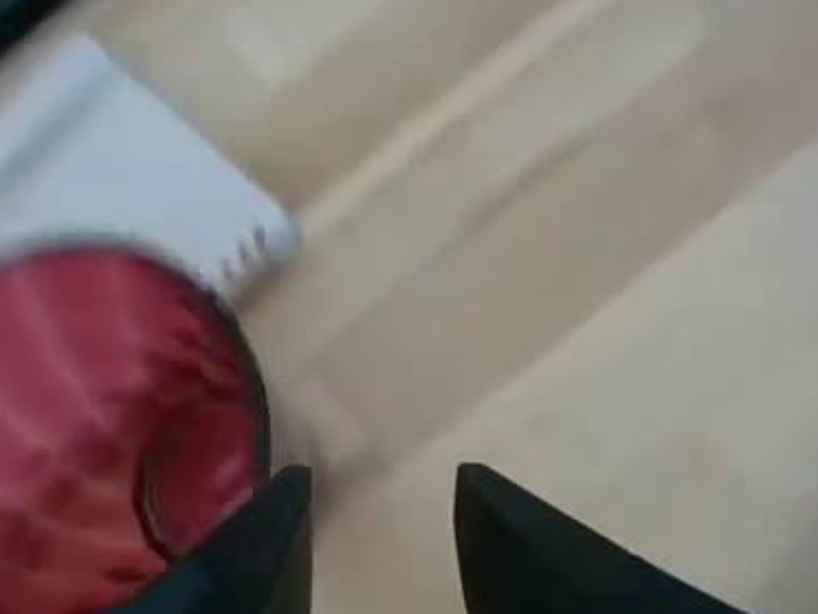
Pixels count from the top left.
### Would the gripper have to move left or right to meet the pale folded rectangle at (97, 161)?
left

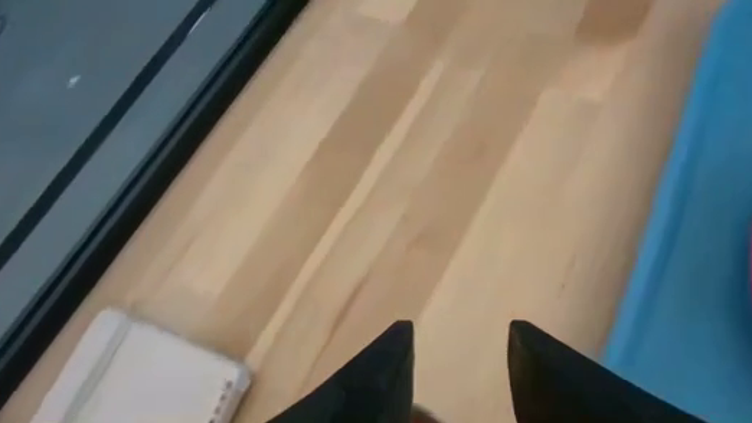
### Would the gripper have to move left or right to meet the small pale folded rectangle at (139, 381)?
left

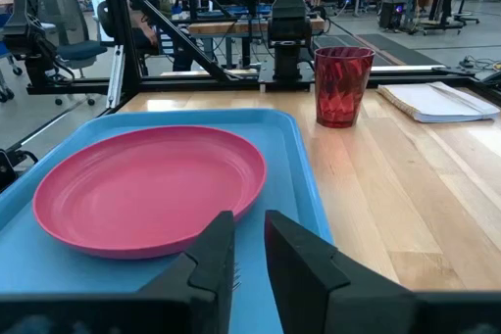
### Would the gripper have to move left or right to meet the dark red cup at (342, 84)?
right

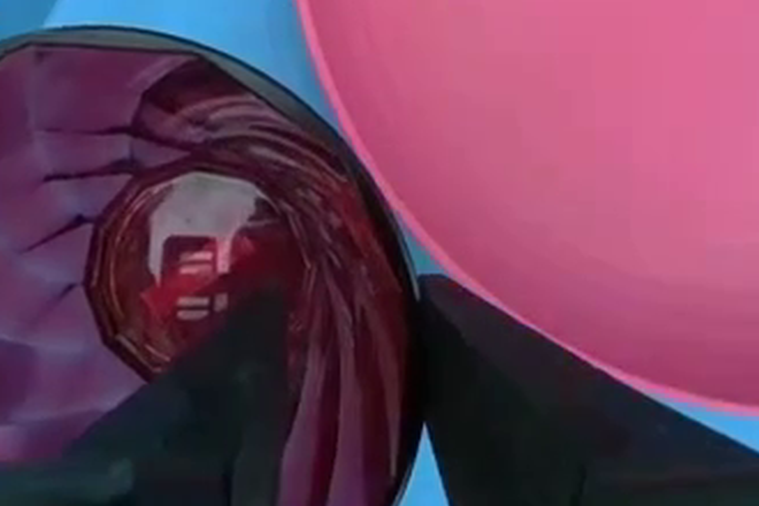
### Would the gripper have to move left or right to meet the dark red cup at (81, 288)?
left

